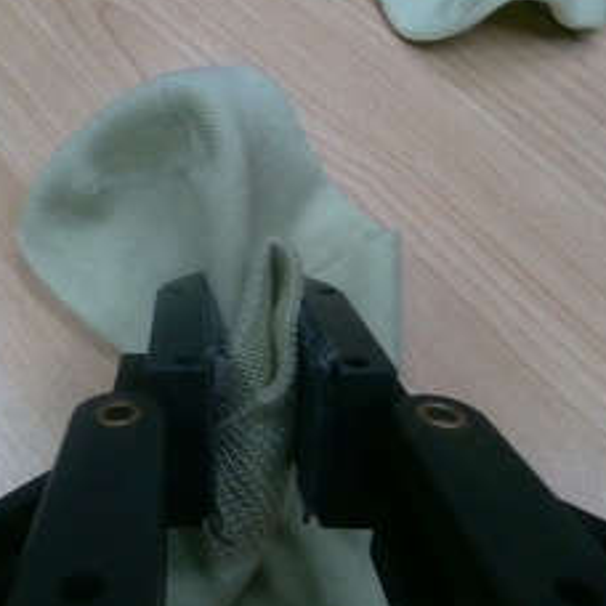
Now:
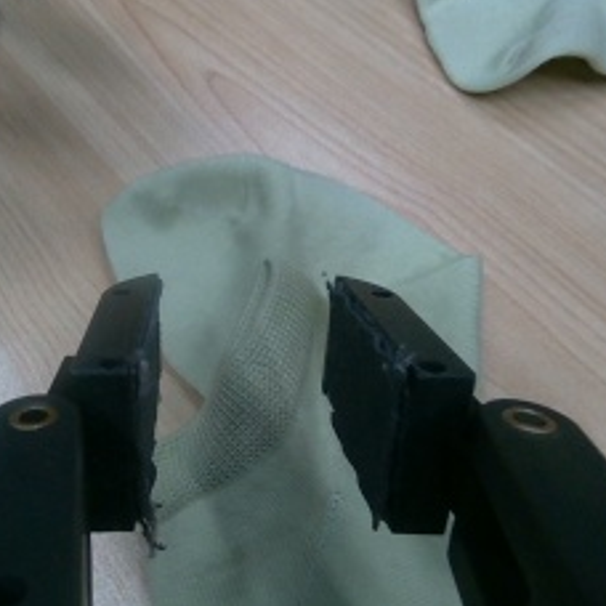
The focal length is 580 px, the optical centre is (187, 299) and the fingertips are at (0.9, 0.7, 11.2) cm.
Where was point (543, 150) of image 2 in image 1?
[495, 113]
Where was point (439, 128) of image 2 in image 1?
[378, 83]
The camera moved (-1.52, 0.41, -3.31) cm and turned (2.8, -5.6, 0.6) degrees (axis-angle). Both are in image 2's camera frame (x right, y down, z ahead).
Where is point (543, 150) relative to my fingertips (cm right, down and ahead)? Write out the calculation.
In image 1: (495, 113)
Lens distortion: small
Corrected for the turn = (495, 113) rotated by (-2.8, 5.6, -0.6) degrees = (565, 130)
Shift in x = 565 − 543 = 22 px
Pixels from centre = 565 − 187 = 378 px
Depth = (focal length × move right − pixels from centre × move ahead) ÷ shift = (580 × (-1.52) − 378 × (-3.31)) ÷ 22 = (-881.6 − (-1251.18)) ÷ 22 = 369.58 ÷ 22 = 16.8 cm
Right of the camera ≈ 10.5 cm
Down from the camera ≈ -4.4 cm
Offset = (right, down, depth) − fingertips = (10.5, -4.4, 16.8) − (0.9, 0.7, 11.2) = (9.6, -5.1, 5.6) cm
Is that point where the fingertips would close? no
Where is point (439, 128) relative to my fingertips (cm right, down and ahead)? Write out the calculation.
In image 1: (378, 83)
Lens distortion: small
Corrected for the turn = (378, 83) rotated by (-2.8, 5.6, -0.6) degrees = (437, 105)
Shift in y = 105 − 128 = -23 px
Pixels from centre = 105 − 299 = -194 px
Depth = (focal length × move down − pixels from centre × move ahead) ÷ shift = (580 × 0.41 − (-194) × (-3.31)) ÷ (-23) = (237.8 − 642.14) ÷ (-23) = -404.34 ÷ (-23) = 17.6 cm
Right of the camera = (x − centre x) × depth ÷ focal length = (439 − 187) × 17.6 ÷ 580 = 7.6 cm
Down from the camera = (y − centre y) × depth ÷ focal length = (128 − 299) × 17.6 ÷ 580 = -5.2 cm
Offset = (right, down, depth) − fingertips = (7.6, -5.2, 17.6) − (0.9, 0.7, 11.2) = (6.7, -5.9, 6.4) cm
Is that point where the fingertips would close? no
